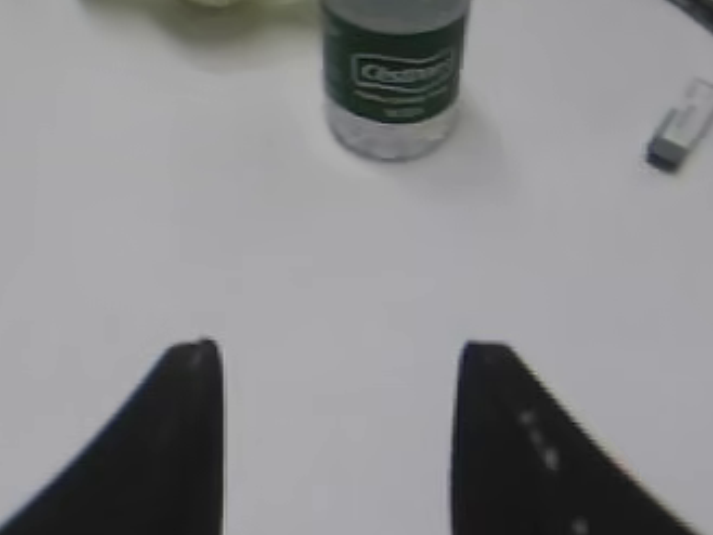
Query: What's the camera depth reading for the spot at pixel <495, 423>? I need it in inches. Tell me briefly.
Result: 3.9 inches from the camera.
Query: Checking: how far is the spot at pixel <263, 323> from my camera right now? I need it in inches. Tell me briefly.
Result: The depth is 16.4 inches.
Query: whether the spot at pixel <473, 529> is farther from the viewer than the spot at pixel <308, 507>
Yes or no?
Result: No
